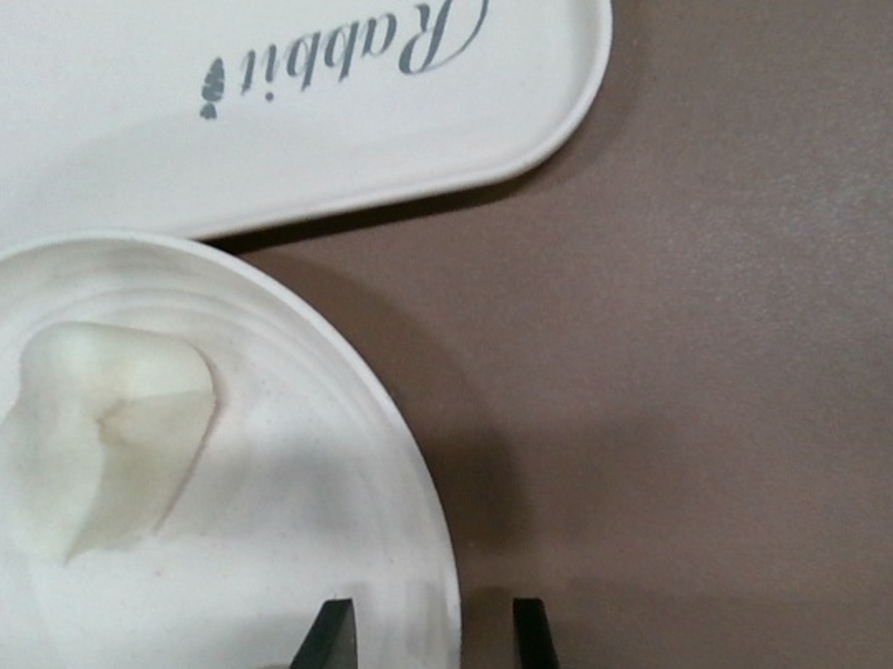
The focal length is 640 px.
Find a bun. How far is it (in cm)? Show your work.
Pixel: (96, 454)
Edge pixels: (62, 564), (135, 330)
Apparent span = sqrt((135 - 62)**2 + (564 - 330)**2) = 245 px
Physical span ~ 7.2 cm
Distance = focal length * physical span / apparent span = 640 * 7.2 / 245 = 18.8 cm
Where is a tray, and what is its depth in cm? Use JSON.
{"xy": [141, 133], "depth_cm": 18.9}
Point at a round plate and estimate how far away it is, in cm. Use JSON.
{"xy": [313, 499], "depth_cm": 18.3}
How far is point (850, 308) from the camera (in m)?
0.152
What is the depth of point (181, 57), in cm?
18.5
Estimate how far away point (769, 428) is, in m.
0.157
